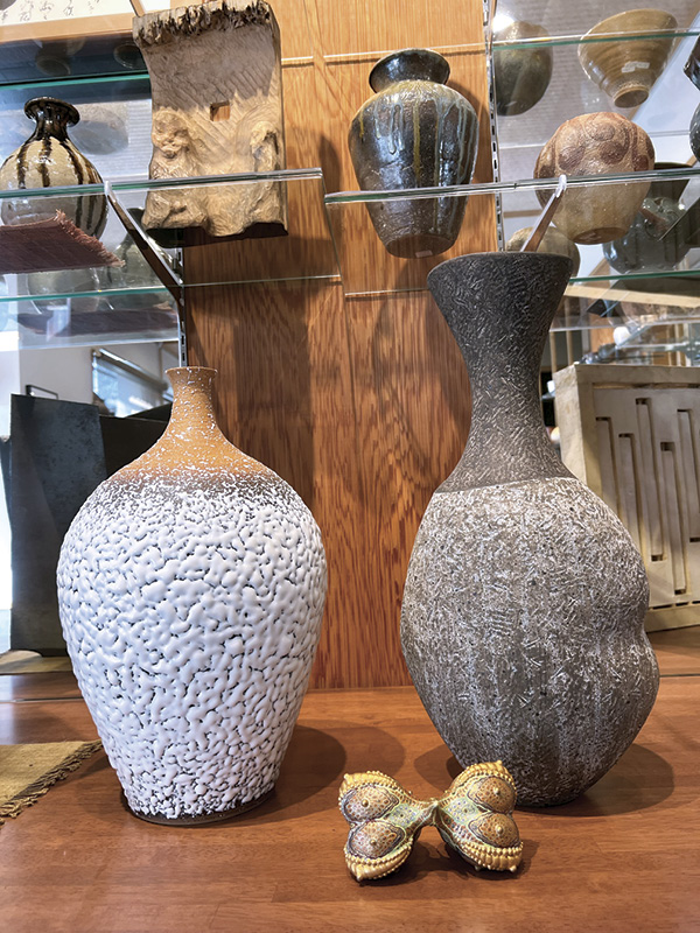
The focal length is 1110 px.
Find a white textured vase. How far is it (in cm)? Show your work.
Location: (191, 616)
Edges: (191, 371), (195, 819)
Apparent size = √((195 - 191)² + (819 - 371)²) = 448 px
True size ≈ 38.9 cm
Distance from the camera = focal length × true size / apparent size = 1110 × 38.9 / 448 = 96.4 cm
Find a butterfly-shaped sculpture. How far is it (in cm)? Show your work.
Location: (450, 813)
Edges: (350, 825), (511, 815)
Apparent size = √((511 - 350)² + (825 - 815)²) = 161 px
True size ≈ 12.7 cm
Distance from the camera = focal length × true size / apparent size = 1110 × 12.7 / 161 = 87.6 cm
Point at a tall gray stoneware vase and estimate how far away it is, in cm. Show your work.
Location: (523, 561)
Edges: (490, 253), (546, 804)
Apparent size = √((546 - 490)² + (804 - 253)²) = 554 px
True size ≈ 47.2 cm
Distance from the camera = focal length × true size / apparent size = 1110 × 47.2 / 554 = 94.6 cm
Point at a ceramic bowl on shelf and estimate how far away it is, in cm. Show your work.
Location: (593, 160)
Edges: (589, 243), (603, 113)
Apparent size = √((603 - 589)² + (243 - 113)²) = 131 px
True size ≈ 14.2 cm
Distance from the camera = focal length × true size / apparent size = 1110 × 14.2 / 131 = 120.3 cm
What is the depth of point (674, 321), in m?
1.455
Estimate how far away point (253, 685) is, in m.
0.959
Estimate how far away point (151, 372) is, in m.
1.410
